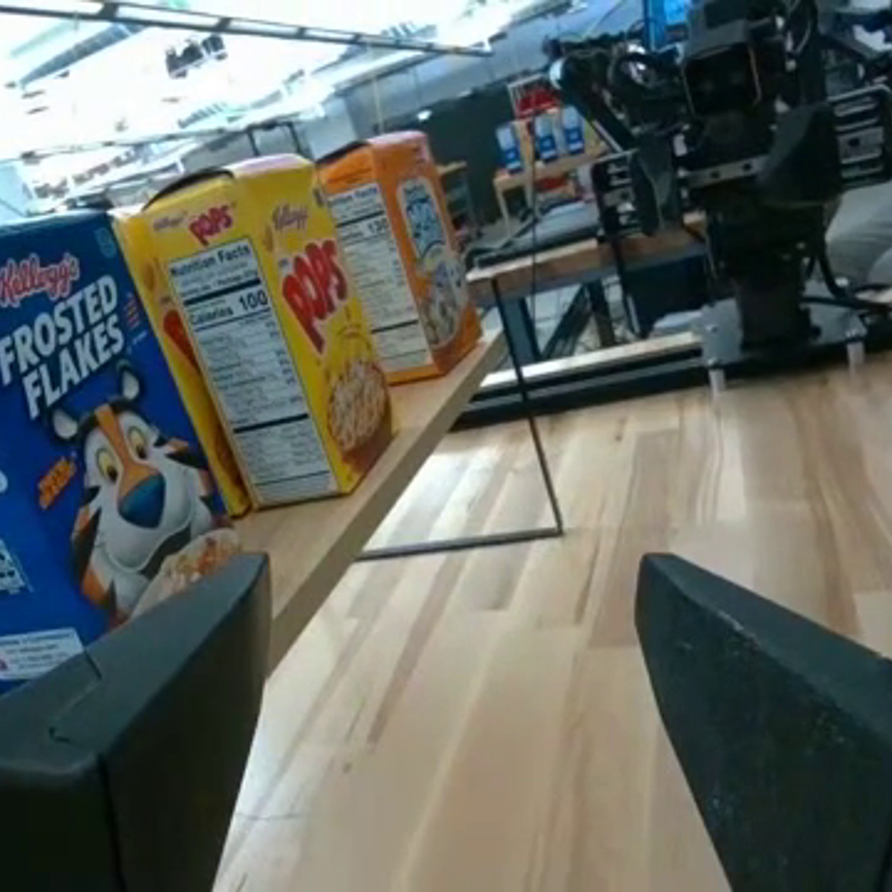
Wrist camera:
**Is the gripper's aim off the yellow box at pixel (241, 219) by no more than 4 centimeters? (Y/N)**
N

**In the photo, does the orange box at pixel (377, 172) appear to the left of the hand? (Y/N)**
Y

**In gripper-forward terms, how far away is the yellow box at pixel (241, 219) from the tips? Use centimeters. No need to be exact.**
18 centimeters

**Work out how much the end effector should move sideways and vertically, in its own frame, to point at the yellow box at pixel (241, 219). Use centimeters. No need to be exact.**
left: 6 centimeters and up: 4 centimeters

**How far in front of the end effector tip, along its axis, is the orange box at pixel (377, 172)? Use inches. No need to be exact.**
13 inches

